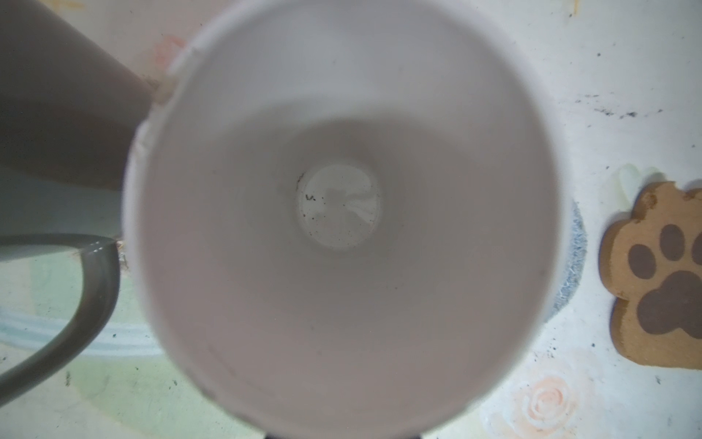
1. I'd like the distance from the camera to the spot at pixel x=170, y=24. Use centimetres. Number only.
14.7
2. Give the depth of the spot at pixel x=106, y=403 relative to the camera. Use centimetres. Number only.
14.6
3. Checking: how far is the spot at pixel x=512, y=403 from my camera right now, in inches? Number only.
6.6
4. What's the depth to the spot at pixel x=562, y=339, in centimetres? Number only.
17.1
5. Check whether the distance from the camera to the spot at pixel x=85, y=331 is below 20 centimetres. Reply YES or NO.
YES
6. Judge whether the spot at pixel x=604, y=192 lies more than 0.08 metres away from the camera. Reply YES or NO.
YES
